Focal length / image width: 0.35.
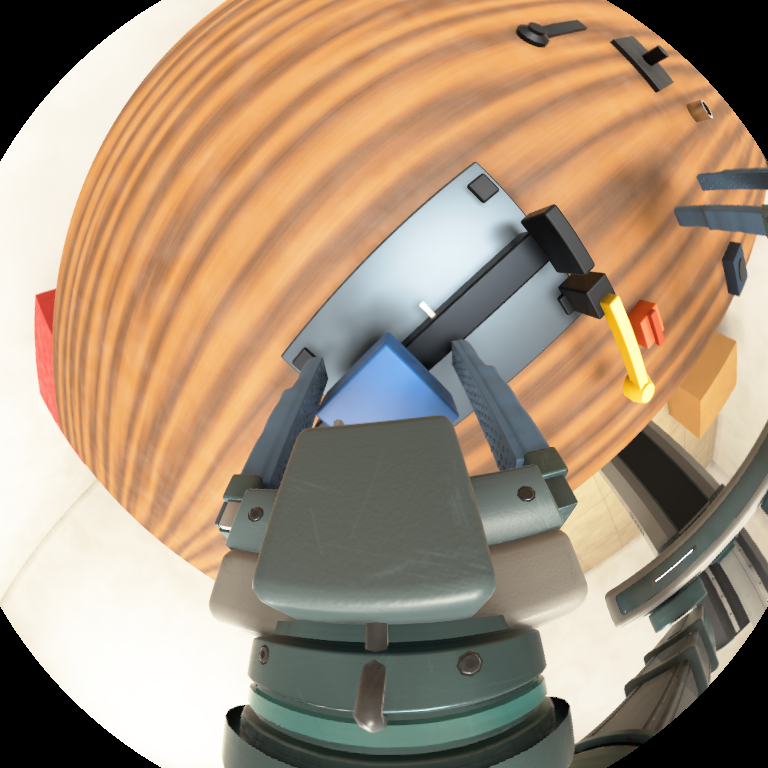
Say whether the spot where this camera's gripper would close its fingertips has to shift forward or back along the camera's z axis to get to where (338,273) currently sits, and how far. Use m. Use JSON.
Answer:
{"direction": "forward", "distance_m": 0.027}

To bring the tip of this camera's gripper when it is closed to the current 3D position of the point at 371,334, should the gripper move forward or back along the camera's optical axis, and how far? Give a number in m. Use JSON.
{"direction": "forward", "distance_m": 0.030}

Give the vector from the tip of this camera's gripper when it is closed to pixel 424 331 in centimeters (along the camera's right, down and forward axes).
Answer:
(2.4, -1.9, 0.5)

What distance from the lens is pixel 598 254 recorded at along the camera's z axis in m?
0.167

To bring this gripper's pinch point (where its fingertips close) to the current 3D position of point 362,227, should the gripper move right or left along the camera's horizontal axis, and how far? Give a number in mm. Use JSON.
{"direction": "left", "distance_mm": 19}

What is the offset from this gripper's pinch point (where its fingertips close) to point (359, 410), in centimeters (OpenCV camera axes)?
(-1.6, 3.0, -2.0)

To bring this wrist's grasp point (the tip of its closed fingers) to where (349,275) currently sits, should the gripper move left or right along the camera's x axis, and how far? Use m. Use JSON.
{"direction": "left", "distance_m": 0.028}

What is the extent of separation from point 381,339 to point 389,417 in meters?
0.045

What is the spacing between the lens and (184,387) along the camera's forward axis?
24.7 centimetres

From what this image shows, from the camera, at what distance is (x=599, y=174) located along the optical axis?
133 mm

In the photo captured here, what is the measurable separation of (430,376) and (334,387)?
0.192 ft

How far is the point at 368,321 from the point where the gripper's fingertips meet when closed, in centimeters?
4.3

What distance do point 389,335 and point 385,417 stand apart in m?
0.047

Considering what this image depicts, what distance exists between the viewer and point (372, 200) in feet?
0.558

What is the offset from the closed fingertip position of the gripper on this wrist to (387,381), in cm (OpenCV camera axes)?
(-0.1, 1.4, -2.8)

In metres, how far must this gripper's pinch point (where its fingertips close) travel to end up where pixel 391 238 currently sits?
0.087

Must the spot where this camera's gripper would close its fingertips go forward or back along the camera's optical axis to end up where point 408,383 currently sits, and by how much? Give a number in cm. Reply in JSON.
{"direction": "back", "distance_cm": 2.8}

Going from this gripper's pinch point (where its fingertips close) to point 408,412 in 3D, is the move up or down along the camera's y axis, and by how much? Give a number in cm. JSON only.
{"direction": "down", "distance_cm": 3.1}

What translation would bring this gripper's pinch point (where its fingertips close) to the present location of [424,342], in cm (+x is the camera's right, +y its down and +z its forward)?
(2.4, -1.2, 0.8)

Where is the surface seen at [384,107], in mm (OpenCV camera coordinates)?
(0, -223, 133)
